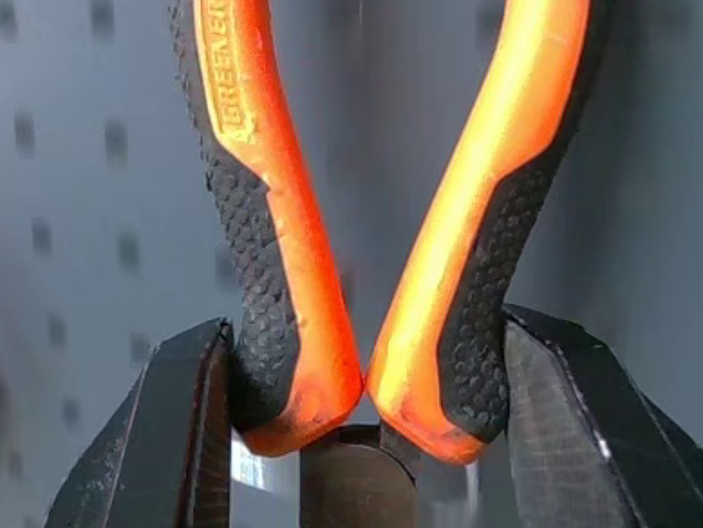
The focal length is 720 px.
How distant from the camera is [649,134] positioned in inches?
4.29

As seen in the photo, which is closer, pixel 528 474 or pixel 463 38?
pixel 528 474

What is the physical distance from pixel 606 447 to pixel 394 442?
3.1cm

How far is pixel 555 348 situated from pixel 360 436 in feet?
0.09

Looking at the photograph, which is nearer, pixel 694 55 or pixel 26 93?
pixel 694 55

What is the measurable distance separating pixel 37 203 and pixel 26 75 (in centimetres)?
2.7

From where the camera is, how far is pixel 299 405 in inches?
3.37

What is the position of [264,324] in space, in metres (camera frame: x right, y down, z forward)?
(-0.011, 0.007, 0.086)

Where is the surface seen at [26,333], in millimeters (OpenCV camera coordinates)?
(-79, 17, 166)

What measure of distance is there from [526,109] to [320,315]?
33mm

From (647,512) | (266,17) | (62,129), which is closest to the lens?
(647,512)

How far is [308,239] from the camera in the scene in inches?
3.38

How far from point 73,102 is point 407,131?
0.07m

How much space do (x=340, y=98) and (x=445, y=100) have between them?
18mm

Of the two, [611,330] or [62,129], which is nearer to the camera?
[611,330]

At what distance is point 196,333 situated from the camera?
9.1 centimetres

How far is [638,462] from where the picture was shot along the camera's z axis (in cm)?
6.9

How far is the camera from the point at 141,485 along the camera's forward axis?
0.07 metres

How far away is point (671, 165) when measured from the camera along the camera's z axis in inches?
4.32

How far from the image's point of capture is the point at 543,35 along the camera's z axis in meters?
0.08

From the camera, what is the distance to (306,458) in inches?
3.71

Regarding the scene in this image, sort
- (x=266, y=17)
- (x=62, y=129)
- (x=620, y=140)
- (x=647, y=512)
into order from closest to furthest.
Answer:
1. (x=647, y=512)
2. (x=266, y=17)
3. (x=620, y=140)
4. (x=62, y=129)

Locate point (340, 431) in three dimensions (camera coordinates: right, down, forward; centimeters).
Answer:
(-0.2, 2.2, 9.5)
